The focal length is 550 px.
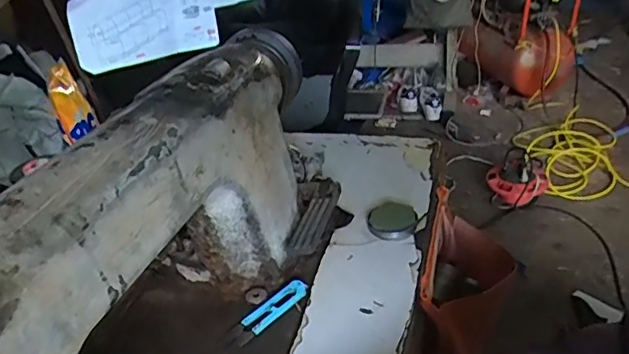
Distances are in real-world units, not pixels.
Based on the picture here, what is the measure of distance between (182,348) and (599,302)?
4.241ft

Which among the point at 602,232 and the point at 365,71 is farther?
the point at 365,71

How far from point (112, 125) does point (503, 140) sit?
206.5cm

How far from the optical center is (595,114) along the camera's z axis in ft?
7.578

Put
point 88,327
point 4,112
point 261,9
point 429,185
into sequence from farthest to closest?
point 261,9 → point 4,112 → point 429,185 → point 88,327

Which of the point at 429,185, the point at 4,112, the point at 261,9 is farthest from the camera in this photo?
the point at 261,9

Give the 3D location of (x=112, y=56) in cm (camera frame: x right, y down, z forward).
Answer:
(-24.6, -14.7, 66.9)

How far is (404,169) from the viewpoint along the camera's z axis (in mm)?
704

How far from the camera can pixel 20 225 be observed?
274mm

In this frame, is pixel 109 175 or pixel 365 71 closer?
pixel 109 175

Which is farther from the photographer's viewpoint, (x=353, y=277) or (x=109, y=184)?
(x=353, y=277)

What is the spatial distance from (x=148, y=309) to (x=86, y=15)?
34.7cm

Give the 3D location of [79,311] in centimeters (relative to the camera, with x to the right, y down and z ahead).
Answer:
(-12.5, 7.1, 29.2)

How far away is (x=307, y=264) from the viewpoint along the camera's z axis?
576 mm

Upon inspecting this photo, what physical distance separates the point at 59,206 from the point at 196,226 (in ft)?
0.668

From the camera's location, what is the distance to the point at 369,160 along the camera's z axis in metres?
0.756

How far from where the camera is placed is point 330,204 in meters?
0.581

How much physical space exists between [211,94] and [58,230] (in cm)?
18.2

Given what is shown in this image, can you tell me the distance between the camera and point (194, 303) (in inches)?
21.32

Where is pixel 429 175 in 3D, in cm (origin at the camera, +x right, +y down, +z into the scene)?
(14.2, -0.1, 68.1)

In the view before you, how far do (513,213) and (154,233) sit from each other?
161.4 cm

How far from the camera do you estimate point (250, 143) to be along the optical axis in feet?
1.580

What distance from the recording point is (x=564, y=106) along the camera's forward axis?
2.303 m
